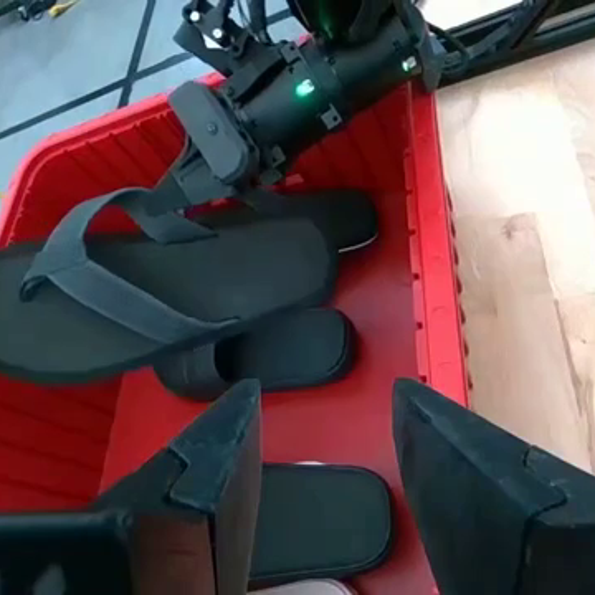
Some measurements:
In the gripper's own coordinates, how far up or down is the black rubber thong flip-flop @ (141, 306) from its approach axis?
Down 72 mm
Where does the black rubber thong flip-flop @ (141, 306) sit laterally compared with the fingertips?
Left 104 mm
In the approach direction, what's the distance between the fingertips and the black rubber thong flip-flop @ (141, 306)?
Approximately 247 mm
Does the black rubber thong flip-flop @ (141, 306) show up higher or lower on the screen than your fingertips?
Higher
